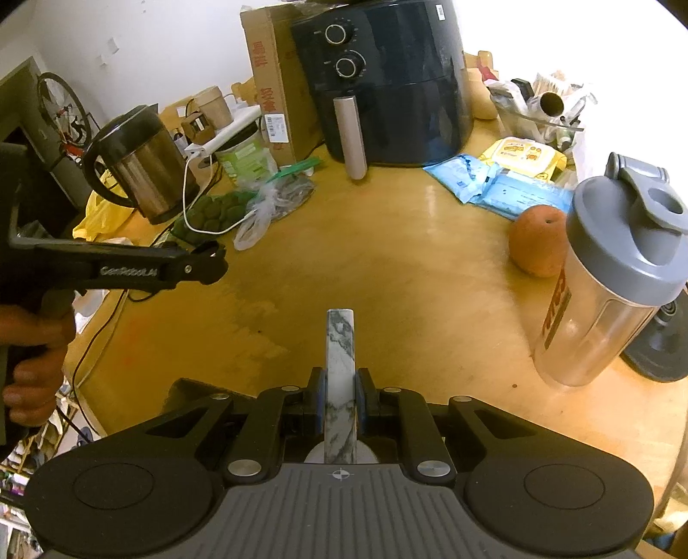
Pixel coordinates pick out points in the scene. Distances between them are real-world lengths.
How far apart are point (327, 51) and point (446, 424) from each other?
48.3 cm

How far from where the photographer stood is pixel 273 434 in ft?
0.225

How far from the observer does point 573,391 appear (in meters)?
0.228

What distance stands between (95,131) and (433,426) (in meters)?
2.177

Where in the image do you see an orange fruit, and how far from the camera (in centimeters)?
[538,241], 27.6 centimeters

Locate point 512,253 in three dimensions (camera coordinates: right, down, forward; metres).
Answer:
(0.191, -0.050, 0.319)

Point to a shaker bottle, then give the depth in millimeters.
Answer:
(611, 284), 122 millimeters

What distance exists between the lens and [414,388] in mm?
281

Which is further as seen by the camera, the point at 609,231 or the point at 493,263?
the point at 493,263

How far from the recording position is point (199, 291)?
17.60 inches

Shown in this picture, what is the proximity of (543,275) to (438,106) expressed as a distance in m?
0.292

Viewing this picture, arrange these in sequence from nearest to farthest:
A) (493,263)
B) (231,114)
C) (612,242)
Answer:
(612,242)
(493,263)
(231,114)

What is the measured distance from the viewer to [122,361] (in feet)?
1.338

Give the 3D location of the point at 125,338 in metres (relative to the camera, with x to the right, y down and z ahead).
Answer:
(-0.348, 0.064, 0.437)

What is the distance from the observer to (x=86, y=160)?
18.71 inches

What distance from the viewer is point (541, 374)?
0.802 ft

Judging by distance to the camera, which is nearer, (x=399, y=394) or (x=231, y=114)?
(x=399, y=394)

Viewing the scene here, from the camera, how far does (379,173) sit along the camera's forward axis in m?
0.505

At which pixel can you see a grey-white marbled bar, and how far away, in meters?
(341, 344), 0.126 meters

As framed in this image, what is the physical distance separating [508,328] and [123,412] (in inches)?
19.06

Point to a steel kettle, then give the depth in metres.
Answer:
[138, 164], 0.544 metres
